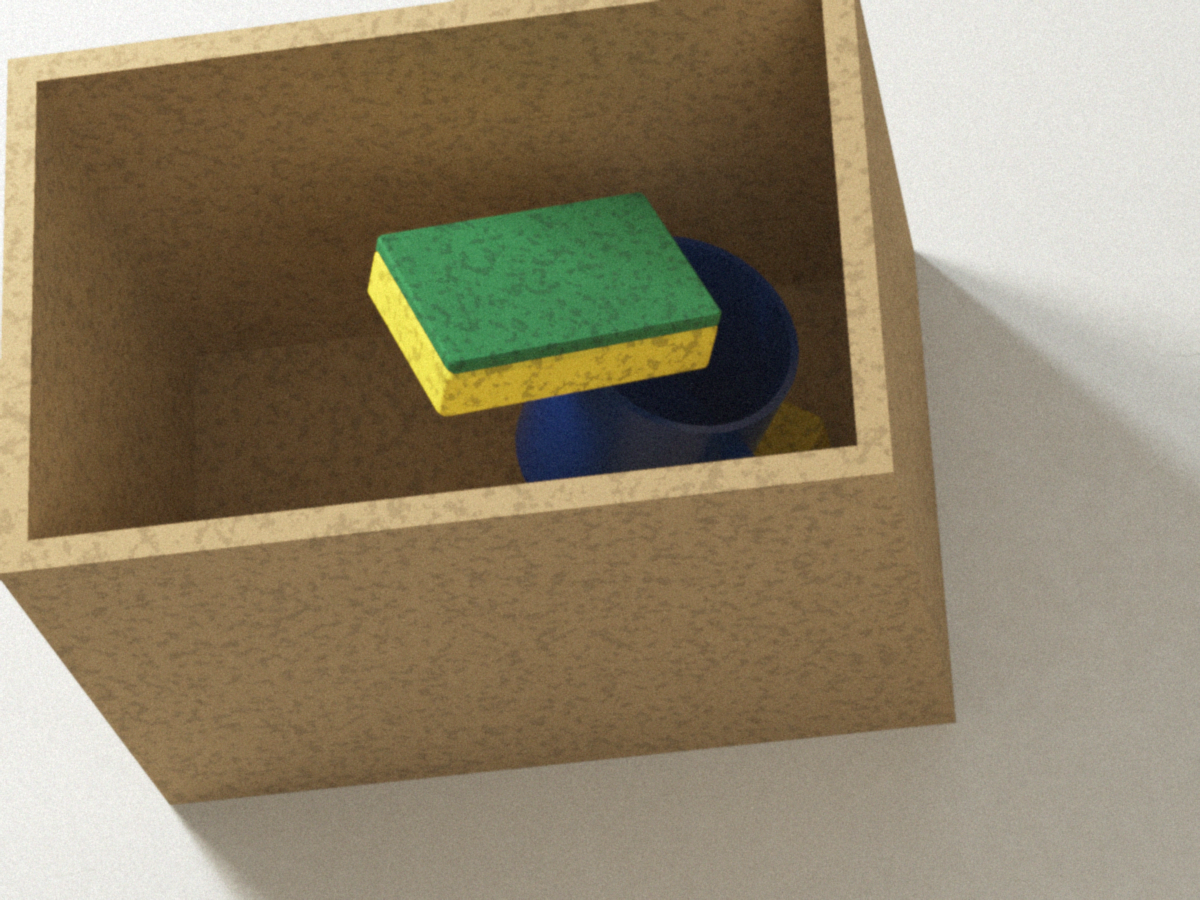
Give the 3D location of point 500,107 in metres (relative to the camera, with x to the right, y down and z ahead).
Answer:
(-0.036, -0.123, 1.469)

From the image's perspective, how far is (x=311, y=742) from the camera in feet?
4.930

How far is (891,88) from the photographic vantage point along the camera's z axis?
1634mm

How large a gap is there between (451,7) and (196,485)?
0.889 feet

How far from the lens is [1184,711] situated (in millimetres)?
1500

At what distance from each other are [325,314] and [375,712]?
196mm

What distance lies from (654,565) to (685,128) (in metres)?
0.193

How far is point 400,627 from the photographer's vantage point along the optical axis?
1412mm

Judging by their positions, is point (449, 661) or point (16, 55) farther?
point (16, 55)

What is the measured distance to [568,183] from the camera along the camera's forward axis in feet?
4.989

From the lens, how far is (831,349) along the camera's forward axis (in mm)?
1585

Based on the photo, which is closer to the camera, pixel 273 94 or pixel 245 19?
pixel 273 94

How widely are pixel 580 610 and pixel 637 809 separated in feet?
0.459

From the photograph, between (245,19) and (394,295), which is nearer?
(394,295)

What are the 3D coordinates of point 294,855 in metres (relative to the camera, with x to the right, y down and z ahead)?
(-0.115, 0.152, 1.535)

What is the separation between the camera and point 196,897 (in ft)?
5.035

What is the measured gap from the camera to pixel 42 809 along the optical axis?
1.561m
